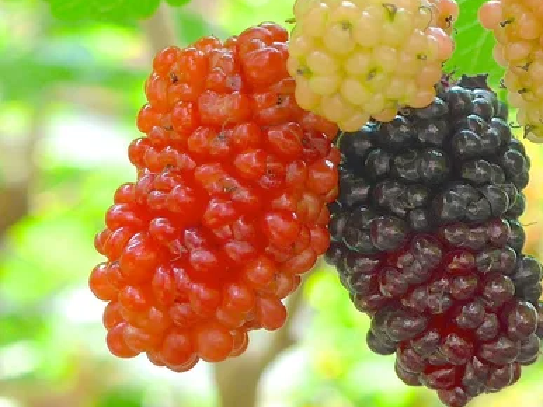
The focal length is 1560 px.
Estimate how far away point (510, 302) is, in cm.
12.2
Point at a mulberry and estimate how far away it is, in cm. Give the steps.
Location: (213, 204)
Opposite edges: (169, 367), (267, 24)
Apparent size = sqrt((267 - 169)^2 + (367 - 24)^2) = 357 px
Actual size ≈ 2.7 cm
Depth = focal length * actual size / apparent size = 1560 * 2.7 / 357 = 11.8 cm
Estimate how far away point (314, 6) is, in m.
0.117
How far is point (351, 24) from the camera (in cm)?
11.6
